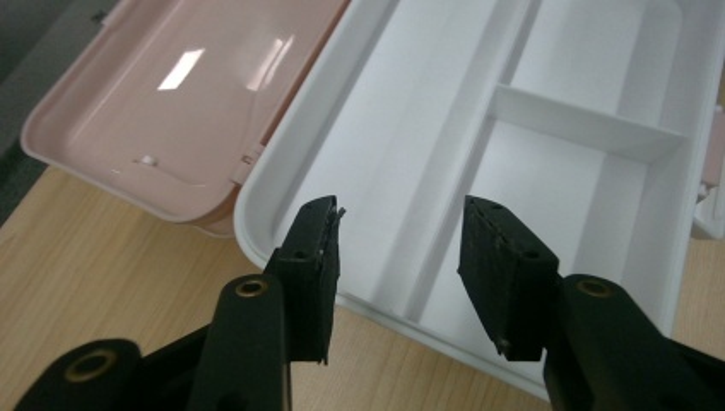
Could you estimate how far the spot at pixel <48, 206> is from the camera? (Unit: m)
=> 0.316m
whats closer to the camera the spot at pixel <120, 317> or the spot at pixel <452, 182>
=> the spot at pixel <452, 182>
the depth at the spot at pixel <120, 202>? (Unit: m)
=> 0.308m
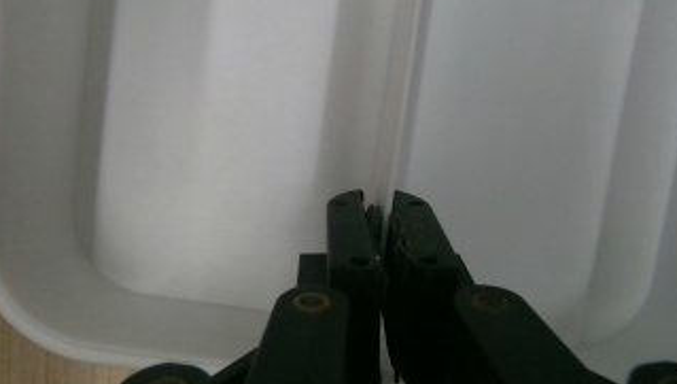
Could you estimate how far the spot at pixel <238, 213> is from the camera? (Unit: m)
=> 0.096m
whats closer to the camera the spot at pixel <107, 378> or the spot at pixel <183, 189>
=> the spot at pixel <183, 189>
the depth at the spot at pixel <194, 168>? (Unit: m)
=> 0.096m
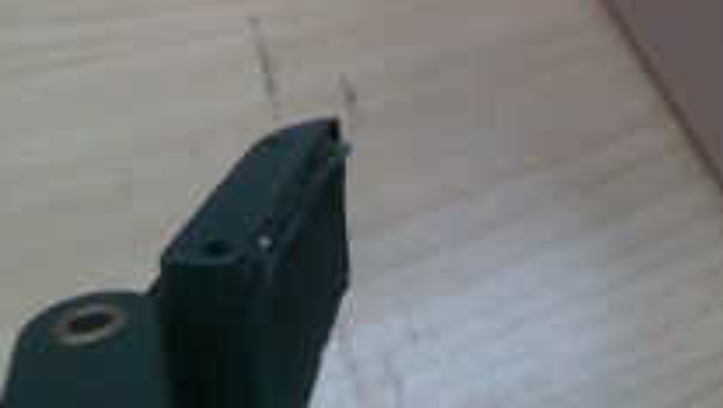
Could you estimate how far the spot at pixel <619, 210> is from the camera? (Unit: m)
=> 0.192m
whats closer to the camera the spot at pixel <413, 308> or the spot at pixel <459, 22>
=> the spot at pixel <413, 308>
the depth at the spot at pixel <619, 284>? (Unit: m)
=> 0.184m
